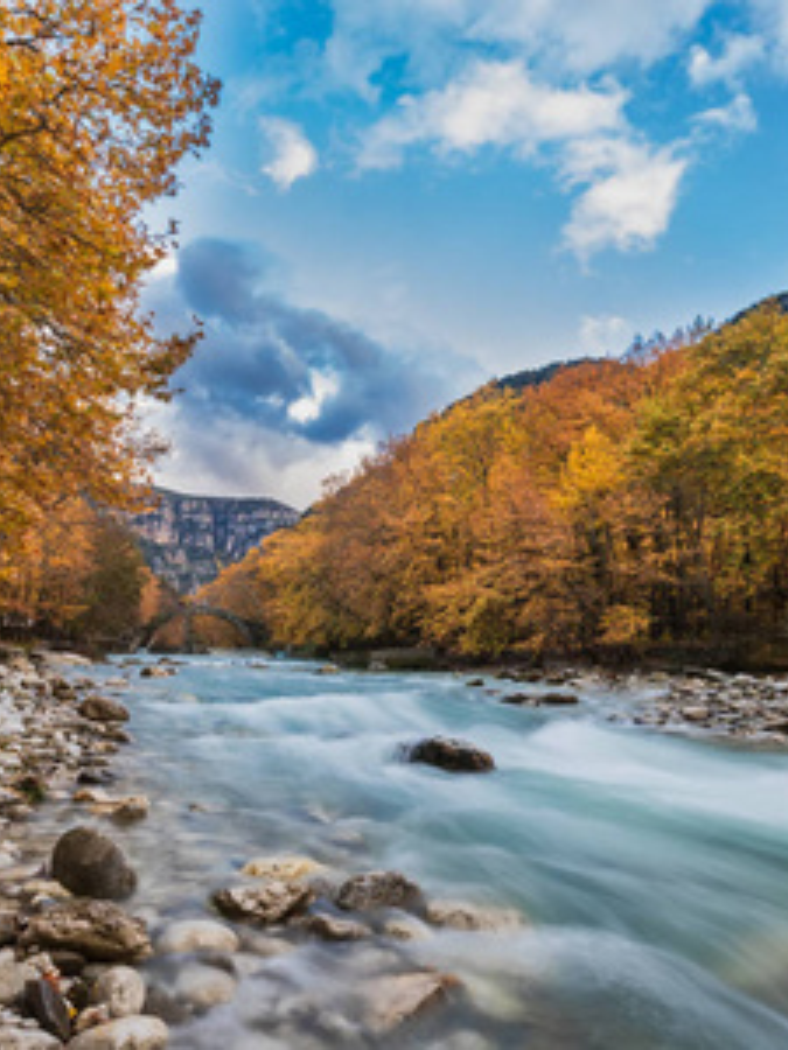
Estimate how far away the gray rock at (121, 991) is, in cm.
271.5
